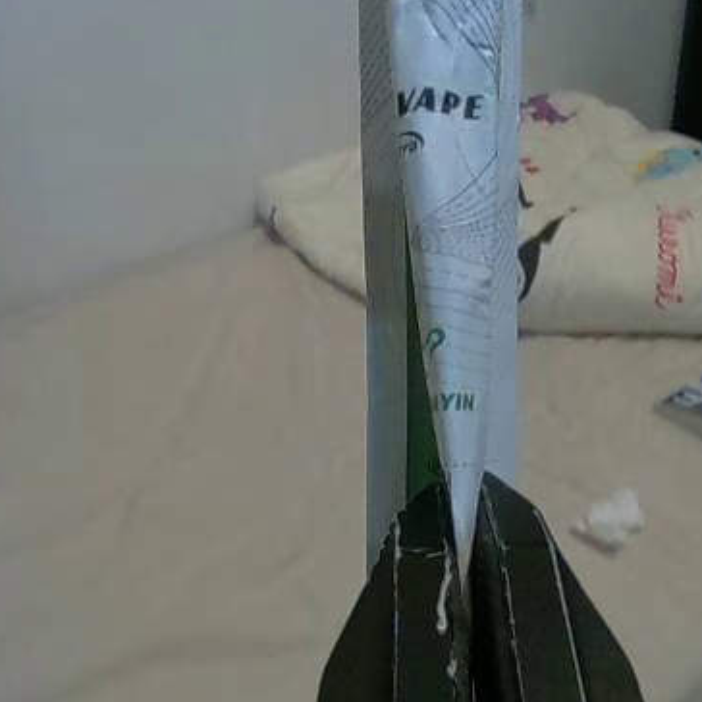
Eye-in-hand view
From this photo, how wide is the small white tissue at [612, 519]? The physical width of the small white tissue at [612, 519] comes out to 41 mm.
I want the one farther from the camera, the creased white-blue wrapper at [440, 22] or the small white tissue at [612, 519]. In this photo, of the creased white-blue wrapper at [440, 22] and the small white tissue at [612, 519], the more distant one is the small white tissue.
Report the point-to-point distance between the creased white-blue wrapper at [440, 22] and the small white tissue at [612, 519]. In the real scene, the creased white-blue wrapper at [440, 22] and the small white tissue at [612, 519] are separated by 615 mm, point to point.
